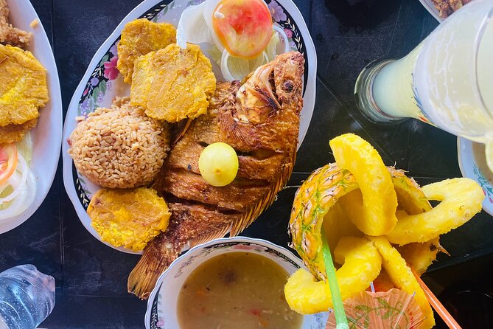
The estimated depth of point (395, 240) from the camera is 0.538 m.
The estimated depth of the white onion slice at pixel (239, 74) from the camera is 0.685 m.
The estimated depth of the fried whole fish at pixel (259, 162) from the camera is 0.650 m.
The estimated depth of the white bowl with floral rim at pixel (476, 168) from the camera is 0.698 m.
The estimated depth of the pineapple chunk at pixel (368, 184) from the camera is 0.518 m.
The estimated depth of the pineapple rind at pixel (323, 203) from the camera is 0.541 m.
